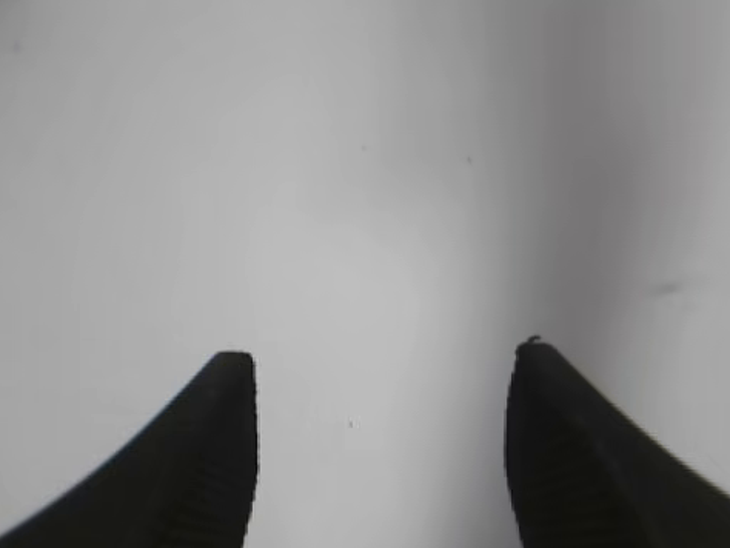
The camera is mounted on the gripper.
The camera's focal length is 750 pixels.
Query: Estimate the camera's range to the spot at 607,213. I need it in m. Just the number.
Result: 0.300
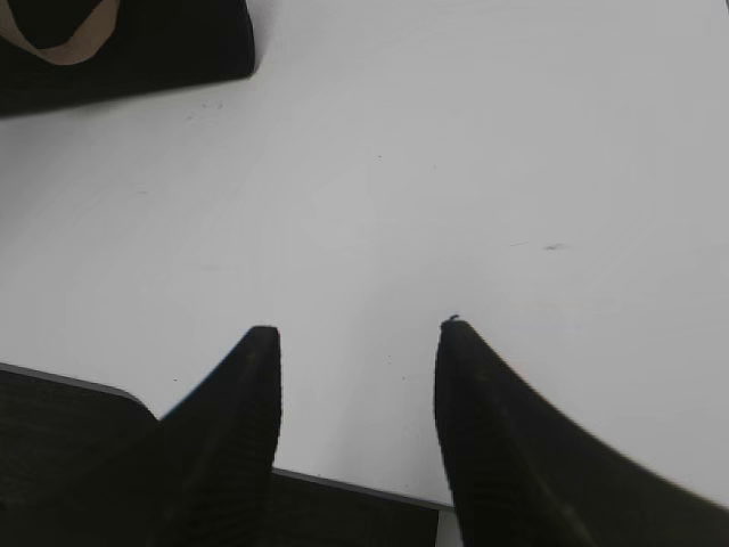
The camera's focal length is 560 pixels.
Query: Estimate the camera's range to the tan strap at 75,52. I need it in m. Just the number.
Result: 0.401
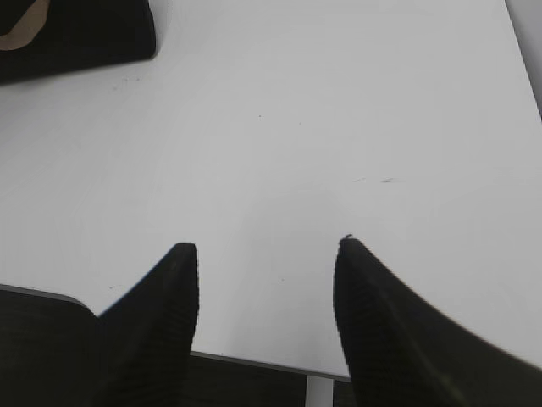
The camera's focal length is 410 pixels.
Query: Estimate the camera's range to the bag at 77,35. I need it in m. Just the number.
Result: 0.409
